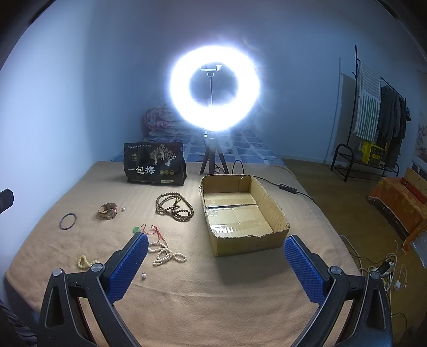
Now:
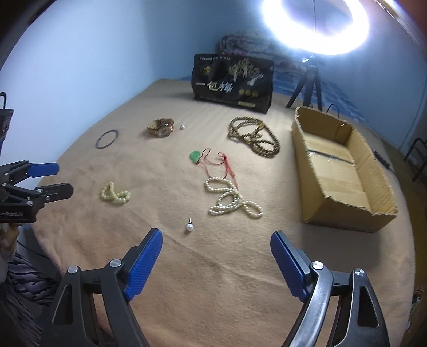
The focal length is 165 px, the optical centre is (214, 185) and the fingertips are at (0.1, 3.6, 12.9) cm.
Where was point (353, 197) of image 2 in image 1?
[255, 229]
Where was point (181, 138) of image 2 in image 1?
[124, 218]
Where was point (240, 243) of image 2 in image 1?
[176, 278]
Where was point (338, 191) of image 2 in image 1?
[240, 229]
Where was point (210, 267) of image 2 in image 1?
[162, 295]
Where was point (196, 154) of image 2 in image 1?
[137, 229]
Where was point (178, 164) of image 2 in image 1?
[126, 239]
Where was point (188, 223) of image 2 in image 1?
[142, 273]
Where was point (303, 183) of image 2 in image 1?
[209, 233]
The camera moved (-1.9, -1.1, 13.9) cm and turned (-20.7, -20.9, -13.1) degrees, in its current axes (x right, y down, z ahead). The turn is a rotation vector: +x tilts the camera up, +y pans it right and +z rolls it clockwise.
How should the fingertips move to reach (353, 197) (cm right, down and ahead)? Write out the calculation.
Same point in image 1: (255, 229)
Lens distortion: too large to triangulate
Estimated depth ≈ 21.5 cm
Right of the camera ≈ 24.7 cm
Down from the camera ≈ 2.1 cm
Offset = (right, down, depth) - fingertips = (24.7, 2.1, 21.5) - (0.1, 3.6, 12.9) = (24.6, -1.5, 8.6) cm
Is that point where the fingertips would close? no
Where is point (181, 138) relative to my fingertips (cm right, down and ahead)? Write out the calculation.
Same point in image 1: (124, 218)
Lens distortion: too large to triangulate
Estimated depth ≈ 32.8 cm
Right of the camera ≈ -6.9 cm
Down from the camera ≈ -9.9 cm
Offset = (right, down, depth) - fingertips = (-6.9, -9.9, 32.8) - (0.1, 3.6, 12.9) = (-7.0, -13.5, 19.9) cm
Is that point where the fingertips would close? no
